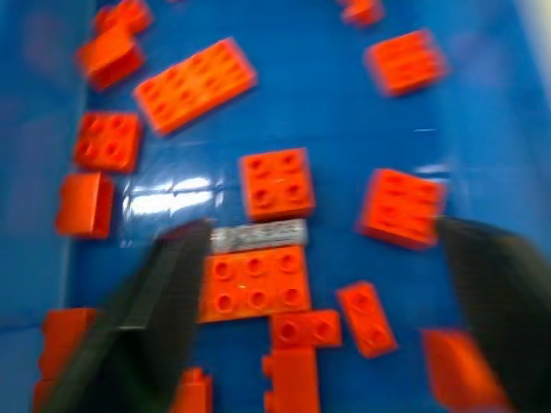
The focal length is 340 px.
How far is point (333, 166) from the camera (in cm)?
18.2
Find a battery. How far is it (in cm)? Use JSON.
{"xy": [259, 235], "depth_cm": 16.3}
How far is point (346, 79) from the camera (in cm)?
19.9
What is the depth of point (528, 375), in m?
0.067
